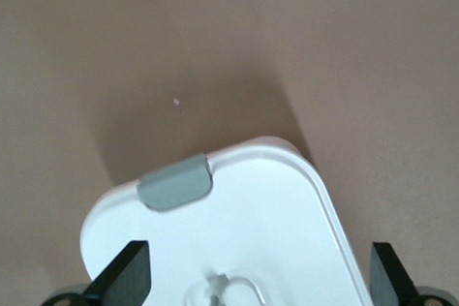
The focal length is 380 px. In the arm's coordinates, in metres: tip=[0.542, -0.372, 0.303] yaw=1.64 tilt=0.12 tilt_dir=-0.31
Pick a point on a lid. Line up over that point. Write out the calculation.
Lid: pixel (256, 268)
Going straight down, the gripper lands at: (279, 159)
Error right in the image: about -0.022 m
Error up in the image: about -0.101 m
Image right, in the arm's axes = (cos(yaw), sin(yaw)) = (cos(1.64), sin(1.64)) = (-0.069, 0.998)
Image up, in the arm's axes = (-sin(yaw), cos(yaw)) = (-0.998, -0.069)
Move = error right * image right + error up * image up = -0.022 * (-0.069, 0.998) + (-0.101) * (-0.998, -0.069) = (0.102, -0.015) m
New position = tip + move = (0.542, -0.372) + (0.102, -0.015) = (0.644, -0.387) m
Distance to move = sqrt(0.102^2 + (-0.015)^2) = 0.103 m
Lined up already (within 0.02 m)? 0.103 >= 0.02, so no
